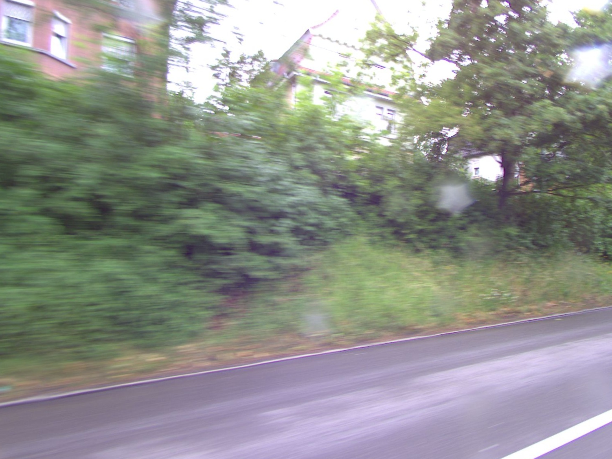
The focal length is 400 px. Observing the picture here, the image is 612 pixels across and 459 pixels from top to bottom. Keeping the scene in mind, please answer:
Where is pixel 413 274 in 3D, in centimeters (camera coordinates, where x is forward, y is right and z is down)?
(868, 236, 95)

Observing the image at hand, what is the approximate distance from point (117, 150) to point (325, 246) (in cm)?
464

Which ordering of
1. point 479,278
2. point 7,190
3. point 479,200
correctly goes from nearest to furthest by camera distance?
point 7,190, point 479,278, point 479,200

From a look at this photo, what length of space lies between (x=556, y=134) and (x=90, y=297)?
10030mm

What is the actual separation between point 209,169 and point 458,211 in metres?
7.50

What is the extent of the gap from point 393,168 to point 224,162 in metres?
5.50

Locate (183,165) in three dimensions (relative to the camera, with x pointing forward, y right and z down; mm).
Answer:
(6520, -1946, -976)

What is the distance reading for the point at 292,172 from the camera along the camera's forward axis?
29.0 ft

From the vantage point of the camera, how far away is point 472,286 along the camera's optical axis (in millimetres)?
9038

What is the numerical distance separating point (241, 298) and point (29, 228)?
118 inches

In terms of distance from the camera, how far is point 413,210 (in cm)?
1041

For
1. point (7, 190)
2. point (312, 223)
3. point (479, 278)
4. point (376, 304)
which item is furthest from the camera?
point (479, 278)

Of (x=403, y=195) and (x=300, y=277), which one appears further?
(x=403, y=195)

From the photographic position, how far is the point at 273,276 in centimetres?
706

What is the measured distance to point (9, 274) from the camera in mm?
4888

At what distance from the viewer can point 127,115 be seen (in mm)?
5892

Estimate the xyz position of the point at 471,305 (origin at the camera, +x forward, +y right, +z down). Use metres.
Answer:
(8.31, 3.51, 1.53)

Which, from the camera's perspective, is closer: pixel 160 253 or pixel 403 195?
pixel 160 253

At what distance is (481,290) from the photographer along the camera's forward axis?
352 inches

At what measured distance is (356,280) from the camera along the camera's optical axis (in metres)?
7.95

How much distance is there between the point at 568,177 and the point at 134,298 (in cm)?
1129

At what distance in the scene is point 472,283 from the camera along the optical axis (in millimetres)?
8940

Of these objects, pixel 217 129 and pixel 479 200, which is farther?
pixel 479 200
